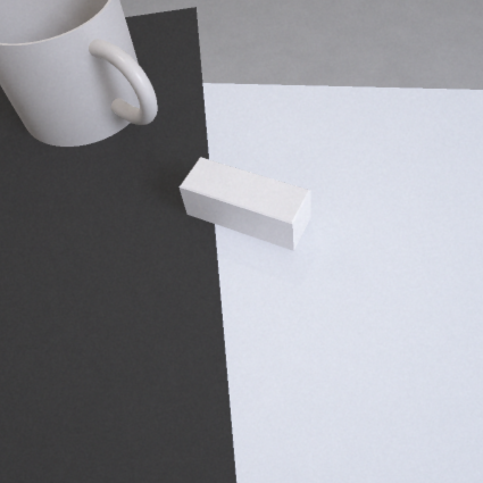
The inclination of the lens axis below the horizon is 55 degrees.
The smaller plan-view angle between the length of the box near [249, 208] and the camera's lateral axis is 26 degrees.
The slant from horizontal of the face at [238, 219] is 90 degrees.
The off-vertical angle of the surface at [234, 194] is 90 degrees.
